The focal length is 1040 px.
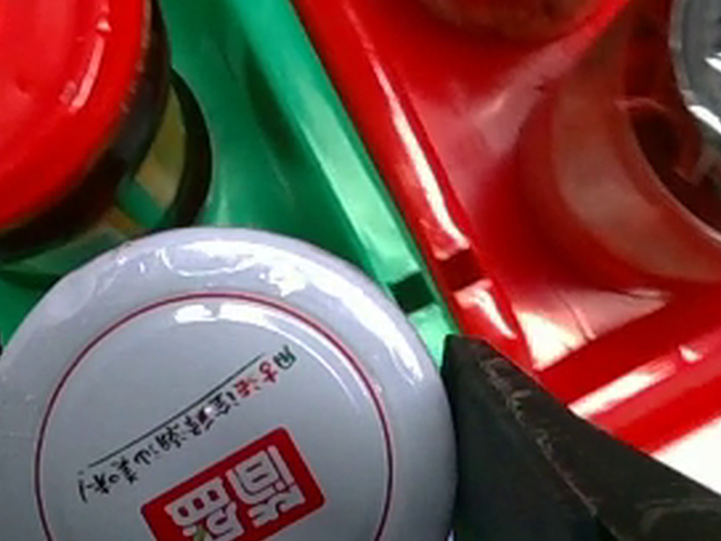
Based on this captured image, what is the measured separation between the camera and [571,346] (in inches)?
10.61

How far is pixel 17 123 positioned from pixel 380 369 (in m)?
0.056

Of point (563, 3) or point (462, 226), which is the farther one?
point (563, 3)

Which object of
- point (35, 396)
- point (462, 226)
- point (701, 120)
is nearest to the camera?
point (35, 396)

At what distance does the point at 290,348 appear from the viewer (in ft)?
0.408

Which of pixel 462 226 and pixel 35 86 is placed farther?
pixel 462 226

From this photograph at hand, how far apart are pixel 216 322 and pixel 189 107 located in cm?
12.9

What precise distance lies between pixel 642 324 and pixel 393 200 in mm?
95

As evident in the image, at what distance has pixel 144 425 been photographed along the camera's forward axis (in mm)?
122

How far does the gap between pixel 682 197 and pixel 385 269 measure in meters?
0.052

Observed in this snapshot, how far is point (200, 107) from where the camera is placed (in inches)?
10.14

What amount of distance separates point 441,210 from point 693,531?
11.6 centimetres

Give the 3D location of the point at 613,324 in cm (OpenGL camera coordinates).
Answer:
(6.3, -1.3, -27.0)

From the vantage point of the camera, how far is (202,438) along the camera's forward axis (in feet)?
0.403

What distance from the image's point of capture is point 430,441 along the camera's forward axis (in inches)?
5.08

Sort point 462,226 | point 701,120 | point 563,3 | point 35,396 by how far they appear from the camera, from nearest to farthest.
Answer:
point 35,396
point 701,120
point 462,226
point 563,3

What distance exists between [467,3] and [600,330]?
0.289 ft

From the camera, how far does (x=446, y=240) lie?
0.628 feet

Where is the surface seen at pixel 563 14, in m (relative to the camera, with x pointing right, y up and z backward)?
(0.049, 0.062, -0.256)

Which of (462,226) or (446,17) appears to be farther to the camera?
(446,17)

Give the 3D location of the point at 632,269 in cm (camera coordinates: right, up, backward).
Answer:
(6.0, 0.0, -23.8)

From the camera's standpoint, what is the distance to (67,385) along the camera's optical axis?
0.396ft

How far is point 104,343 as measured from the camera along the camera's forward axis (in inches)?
4.77
